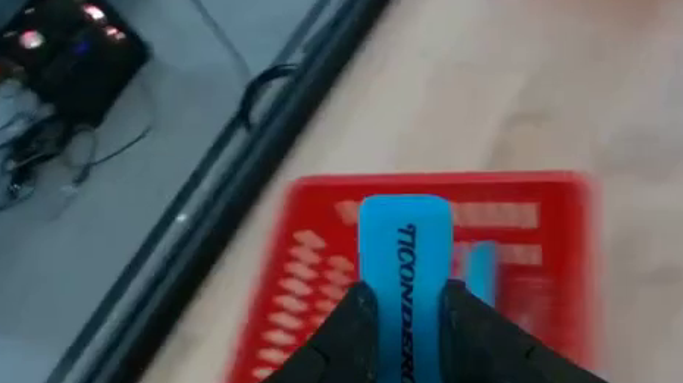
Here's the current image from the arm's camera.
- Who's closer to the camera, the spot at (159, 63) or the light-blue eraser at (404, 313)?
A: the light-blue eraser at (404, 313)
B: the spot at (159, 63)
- A
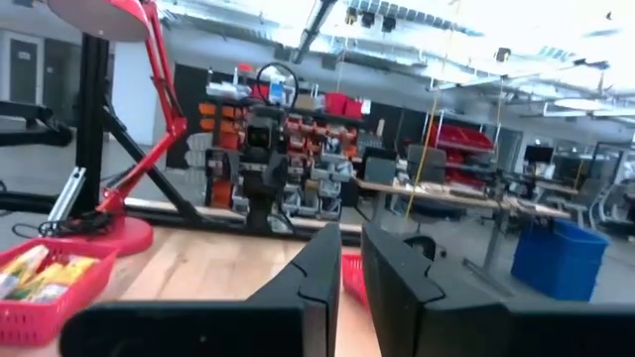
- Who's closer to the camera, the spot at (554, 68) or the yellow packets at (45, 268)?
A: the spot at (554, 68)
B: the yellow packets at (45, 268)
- B
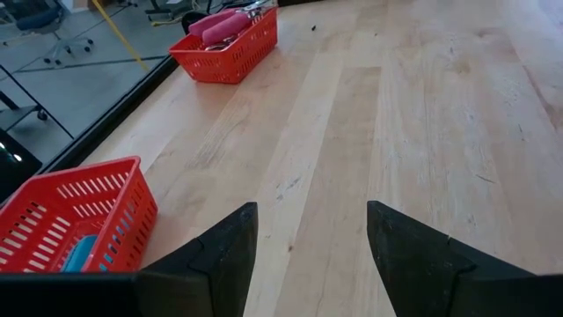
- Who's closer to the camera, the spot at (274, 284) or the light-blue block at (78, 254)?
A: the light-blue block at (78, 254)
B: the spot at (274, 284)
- B
